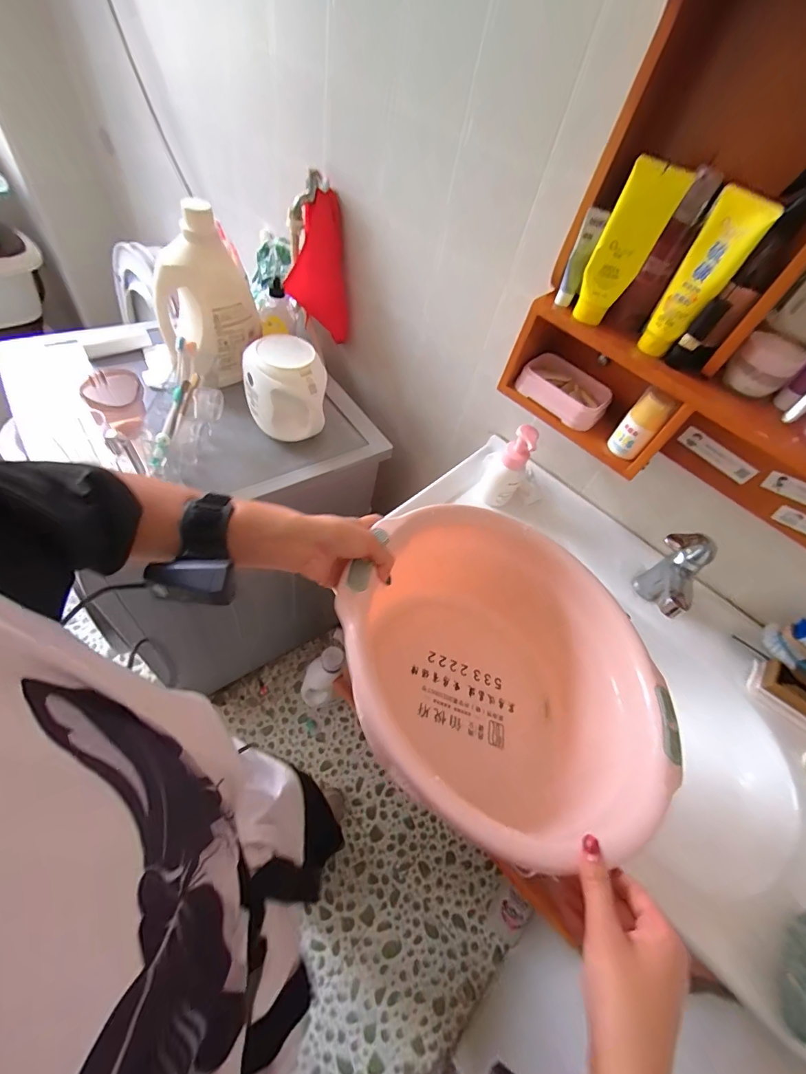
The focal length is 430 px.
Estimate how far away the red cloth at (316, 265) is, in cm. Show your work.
Opposite edges: (323, 189), (336, 343)
True size ≈ 33.0 cm
Size in the image = √((336 − 323)² + (343 − 189)²) = 155 px
Distance from the camera = focal length × true size / size in the image = 430 × 33.0 / 155 = 91.5 cm
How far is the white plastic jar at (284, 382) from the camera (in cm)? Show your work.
Opposite edges: (284, 334), (284, 442)
True size ≈ 20.7 cm
Size in the image = 442 − 334 = 108 px
Distance from the camera = focal length × true size / size in the image = 430 × 20.7 / 108 = 82.4 cm
